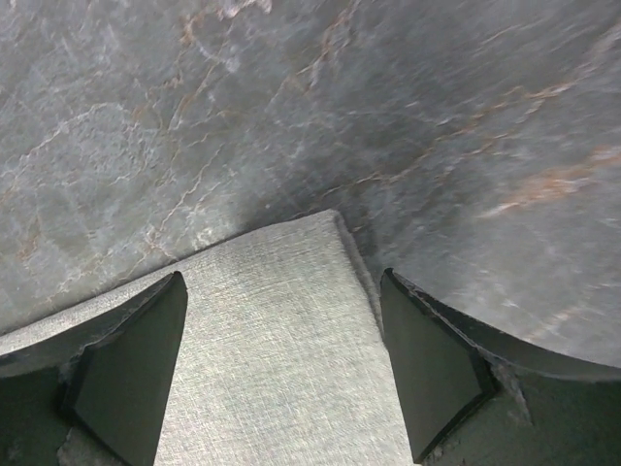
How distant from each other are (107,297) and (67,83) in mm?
96

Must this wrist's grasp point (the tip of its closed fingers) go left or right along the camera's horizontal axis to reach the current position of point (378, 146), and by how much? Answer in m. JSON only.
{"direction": "right", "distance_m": 0.036}

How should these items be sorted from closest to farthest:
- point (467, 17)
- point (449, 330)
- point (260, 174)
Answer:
point (449, 330) → point (467, 17) → point (260, 174)

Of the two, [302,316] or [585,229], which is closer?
[585,229]

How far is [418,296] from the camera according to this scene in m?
0.12

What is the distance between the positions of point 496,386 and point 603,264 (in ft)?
0.38

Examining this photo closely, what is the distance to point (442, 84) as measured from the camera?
153mm

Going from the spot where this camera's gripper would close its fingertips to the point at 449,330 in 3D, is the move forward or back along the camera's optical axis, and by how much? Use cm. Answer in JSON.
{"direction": "back", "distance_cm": 5.5}

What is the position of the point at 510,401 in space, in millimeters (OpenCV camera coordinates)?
(31, 26, 66)

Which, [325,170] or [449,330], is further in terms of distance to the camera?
[325,170]

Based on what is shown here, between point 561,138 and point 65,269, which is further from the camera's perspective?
point 65,269

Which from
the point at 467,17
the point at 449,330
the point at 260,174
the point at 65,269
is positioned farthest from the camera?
the point at 65,269

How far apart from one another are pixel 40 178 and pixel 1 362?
146mm

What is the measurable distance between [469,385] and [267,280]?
0.11 metres

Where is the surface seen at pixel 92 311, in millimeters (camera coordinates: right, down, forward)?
(-106, 38, 198)

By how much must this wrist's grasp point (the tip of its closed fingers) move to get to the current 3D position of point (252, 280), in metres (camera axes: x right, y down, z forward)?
(-0.015, 0.003, 0.033)

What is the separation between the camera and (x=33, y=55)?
174 millimetres

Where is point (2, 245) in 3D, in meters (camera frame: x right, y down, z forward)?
(-0.154, 0.006, 0.200)

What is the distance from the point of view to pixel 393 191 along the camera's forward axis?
164mm

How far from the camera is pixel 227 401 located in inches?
7.88

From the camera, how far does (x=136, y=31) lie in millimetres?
165

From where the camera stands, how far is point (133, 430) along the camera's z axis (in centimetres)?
9.7

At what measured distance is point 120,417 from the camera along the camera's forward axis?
90 mm

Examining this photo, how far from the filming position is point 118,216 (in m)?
0.18

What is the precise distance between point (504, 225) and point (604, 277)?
0.133 feet

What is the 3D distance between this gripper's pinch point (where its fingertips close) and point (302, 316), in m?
0.04

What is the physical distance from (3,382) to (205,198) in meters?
0.13
